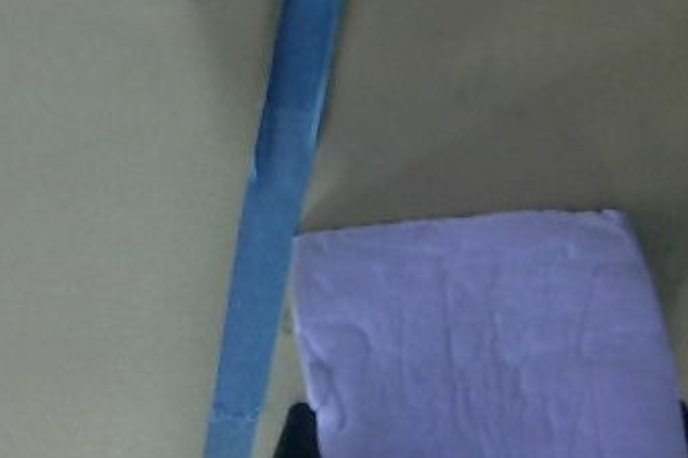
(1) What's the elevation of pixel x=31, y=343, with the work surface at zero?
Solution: 0 mm
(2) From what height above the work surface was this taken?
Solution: 126 mm
